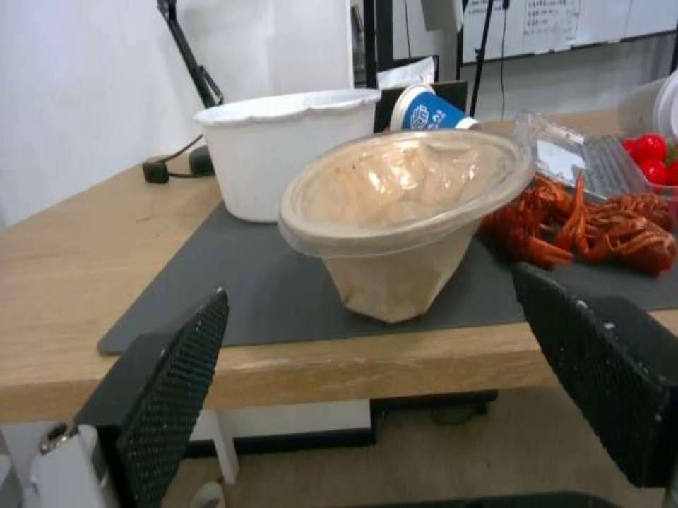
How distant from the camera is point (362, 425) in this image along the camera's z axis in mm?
1068

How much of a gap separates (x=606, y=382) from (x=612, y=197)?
10.17 inches

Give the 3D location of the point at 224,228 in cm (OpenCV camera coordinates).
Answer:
(-12.8, -2.4, 38.6)

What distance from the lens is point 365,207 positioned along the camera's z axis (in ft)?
0.876

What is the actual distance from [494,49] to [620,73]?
1.070 meters

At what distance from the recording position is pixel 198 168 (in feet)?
2.040

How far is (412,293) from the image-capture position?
19.9cm

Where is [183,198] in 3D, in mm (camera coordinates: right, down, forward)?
(-227, -64, 502)

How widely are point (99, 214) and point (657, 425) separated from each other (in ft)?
1.926

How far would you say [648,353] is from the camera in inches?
2.67

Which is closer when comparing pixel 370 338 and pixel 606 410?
pixel 606 410

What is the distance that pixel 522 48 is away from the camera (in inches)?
91.62

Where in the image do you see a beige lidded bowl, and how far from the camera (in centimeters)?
(402, 204), 27.2 centimeters

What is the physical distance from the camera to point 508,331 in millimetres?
204

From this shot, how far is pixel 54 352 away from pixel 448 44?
276.1cm

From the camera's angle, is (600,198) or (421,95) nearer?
(600,198)

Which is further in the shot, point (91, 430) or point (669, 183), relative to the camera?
point (669, 183)

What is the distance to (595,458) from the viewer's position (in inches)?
38.30
